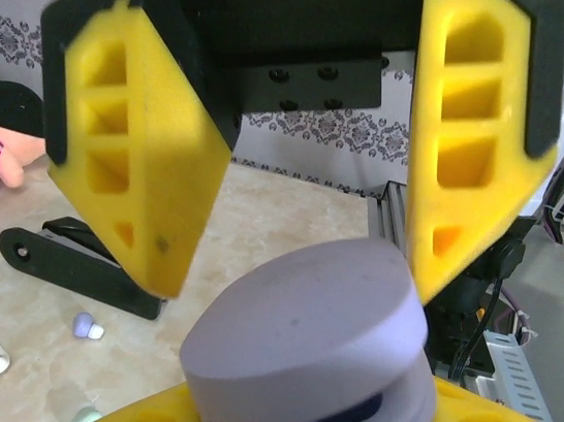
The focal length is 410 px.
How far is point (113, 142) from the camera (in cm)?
8.9
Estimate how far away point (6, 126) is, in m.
0.45
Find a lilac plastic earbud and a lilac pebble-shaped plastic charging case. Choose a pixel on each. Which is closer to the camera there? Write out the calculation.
Lilac plastic earbud: pixel (88, 326), depth ≈ 32.7 cm
Lilac pebble-shaped plastic charging case: pixel (301, 339), depth ≈ 5.5 cm
Compare the depths: 5.5 < 32.7
Closer to the camera: lilac pebble-shaped plastic charging case
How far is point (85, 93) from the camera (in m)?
0.09
